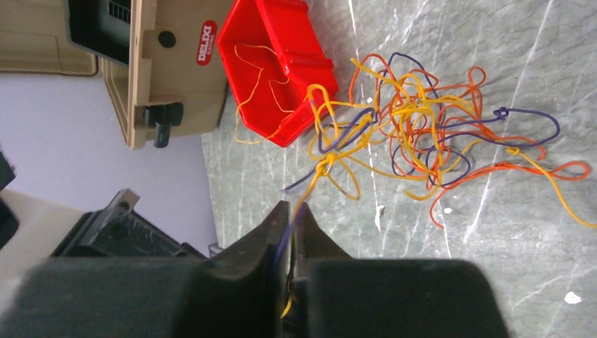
Would a leftward move of the gripper carry it toward the knot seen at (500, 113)? Answer yes or no.
Answer:
No
In reach or out of reach: with a 200 mm straight-line reach from the fingertips, is the red oval label within reach? Answer yes or no.
Answer:
No
If the robot picked up the red oval label and carried it to the knot, would that object end up farther from the camera or closer to it than where it started?
Answer:
closer
In this photo, would you say the red oval label is down or up from the knot?
Answer:
up
